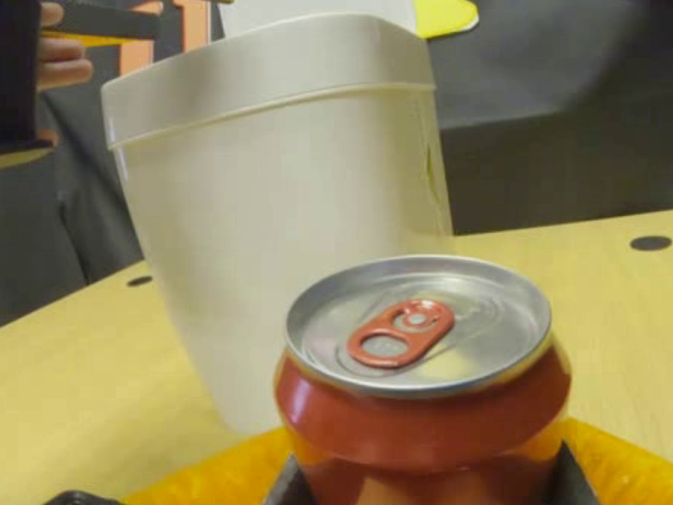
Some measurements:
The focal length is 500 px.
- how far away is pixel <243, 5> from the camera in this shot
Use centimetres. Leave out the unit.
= 41.4
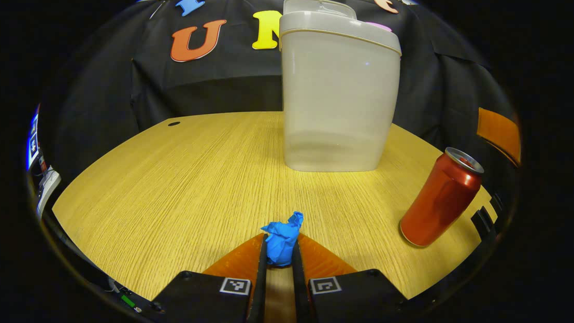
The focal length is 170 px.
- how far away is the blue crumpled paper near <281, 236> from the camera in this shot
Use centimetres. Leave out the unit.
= 12.4
